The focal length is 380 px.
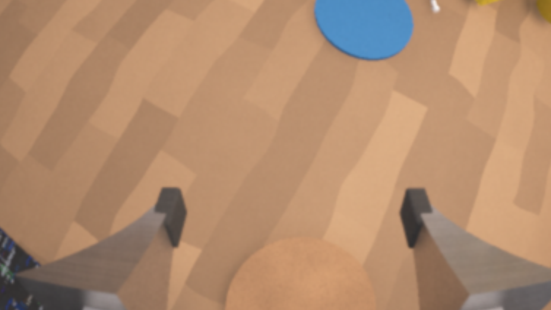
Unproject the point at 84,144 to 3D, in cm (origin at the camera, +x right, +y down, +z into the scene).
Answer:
(-14.4, -0.7, 25.8)

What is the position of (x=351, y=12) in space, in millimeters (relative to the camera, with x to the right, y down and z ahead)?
(62, -117, 290)

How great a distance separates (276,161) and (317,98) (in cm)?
5.7

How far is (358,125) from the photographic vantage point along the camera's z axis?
10.72 inches

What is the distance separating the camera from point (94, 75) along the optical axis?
271 millimetres

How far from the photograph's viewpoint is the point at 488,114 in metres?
0.281

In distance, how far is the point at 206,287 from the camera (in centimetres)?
24.1

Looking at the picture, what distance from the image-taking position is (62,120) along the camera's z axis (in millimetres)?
261

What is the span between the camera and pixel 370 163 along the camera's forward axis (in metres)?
0.266

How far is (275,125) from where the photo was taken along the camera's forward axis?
26.9cm

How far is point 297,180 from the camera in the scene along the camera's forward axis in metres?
0.261
